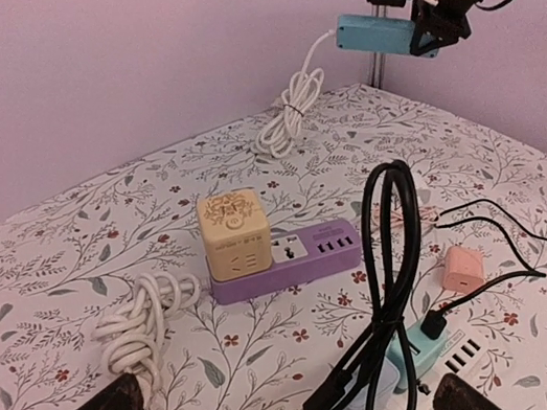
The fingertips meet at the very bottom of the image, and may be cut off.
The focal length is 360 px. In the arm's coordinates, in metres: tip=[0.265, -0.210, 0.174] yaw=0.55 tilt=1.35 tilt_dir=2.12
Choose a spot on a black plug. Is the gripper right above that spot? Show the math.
Black plug: pixel (433, 324)
Spot straight below the gripper: below the image
Error right in the image: about 0.094 m
Error up in the image: about 0.082 m
Image right, in the arm's axes = (cos(yaw), sin(yaw)) = (cos(0.55), sin(0.55)) = (0.853, 0.523)
Image up, in the arm's axes = (-sin(yaw), cos(yaw)) = (-0.523, 0.853)
Move = error right * image right + error up * image up = 0.094 * (0.853, 0.523) + 0.082 * (-0.523, 0.853) = (0.037, 0.119) m
New position = tip + move = (0.265, -0.210) + (0.037, 0.119) = (0.302, -0.091) m
Length of the move = sqrt(0.037^2 + 0.119^2) = 0.125 m
Lined up (within 0.02 m)? 0.125 >= 0.02, so no
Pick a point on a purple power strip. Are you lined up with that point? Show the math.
Purple power strip: pixel (331, 242)
Spot straight below the gripper: below the image
Error right in the image: about 0.044 m
Error up in the image: about 0.228 m
Image right, in the arm's axes = (cos(yaw), sin(yaw)) = (cos(0.55), sin(0.55)) = (0.853, 0.523)
Image up, in the arm's axes = (-sin(yaw), cos(yaw)) = (-0.523, 0.853)
Move = error right * image right + error up * image up = 0.044 * (0.853, 0.523) + 0.228 * (-0.523, 0.853) = (-0.082, 0.217) m
New position = tip + move = (0.265, -0.210) + (-0.082, 0.217) = (0.183, 0.007) m
Length of the move = sqrt((-0.082)^2 + 0.217^2) = 0.232 m
Lined up (within 0.02 m)? 0.232 >= 0.02, so no
